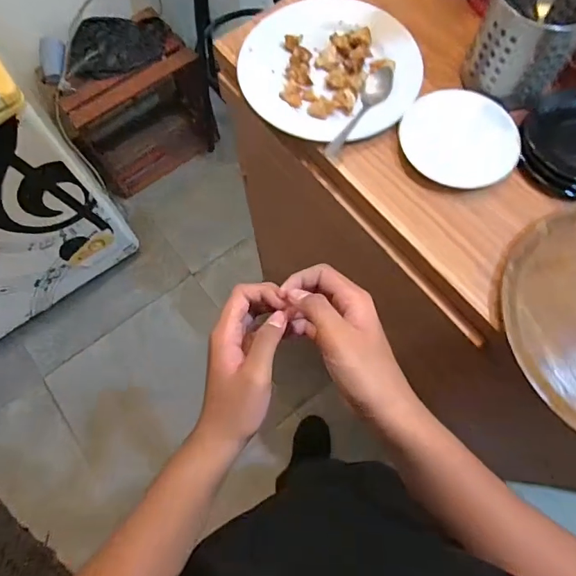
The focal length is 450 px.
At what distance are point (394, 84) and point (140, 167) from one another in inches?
52.26

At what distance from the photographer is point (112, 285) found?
5.171ft

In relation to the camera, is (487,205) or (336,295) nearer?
(336,295)

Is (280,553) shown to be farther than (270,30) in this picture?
No

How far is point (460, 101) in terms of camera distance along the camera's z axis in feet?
1.841

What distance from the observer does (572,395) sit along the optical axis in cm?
47.6

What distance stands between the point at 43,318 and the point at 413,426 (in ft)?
4.889

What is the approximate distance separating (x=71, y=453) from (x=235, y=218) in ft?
3.092

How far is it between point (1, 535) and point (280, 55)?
154.0 cm

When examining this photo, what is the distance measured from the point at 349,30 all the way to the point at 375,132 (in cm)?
17.8

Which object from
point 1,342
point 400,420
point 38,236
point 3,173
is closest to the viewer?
point 400,420

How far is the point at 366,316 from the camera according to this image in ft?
1.186

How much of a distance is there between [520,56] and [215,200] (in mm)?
1269

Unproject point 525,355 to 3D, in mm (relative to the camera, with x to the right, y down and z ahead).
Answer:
(258, 73, 488)

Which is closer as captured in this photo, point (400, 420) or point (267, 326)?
point (400, 420)

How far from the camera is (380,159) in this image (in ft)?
1.920

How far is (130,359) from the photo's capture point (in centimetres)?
158.6

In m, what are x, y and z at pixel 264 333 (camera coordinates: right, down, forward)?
(-0.020, 0.038, 0.376)

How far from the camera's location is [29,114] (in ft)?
3.078

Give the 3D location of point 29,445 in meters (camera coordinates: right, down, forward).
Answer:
(-0.827, 0.501, 1.438)

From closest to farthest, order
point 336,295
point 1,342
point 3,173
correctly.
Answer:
point 336,295, point 3,173, point 1,342

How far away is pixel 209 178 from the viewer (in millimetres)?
1705

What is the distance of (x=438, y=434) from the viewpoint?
346mm
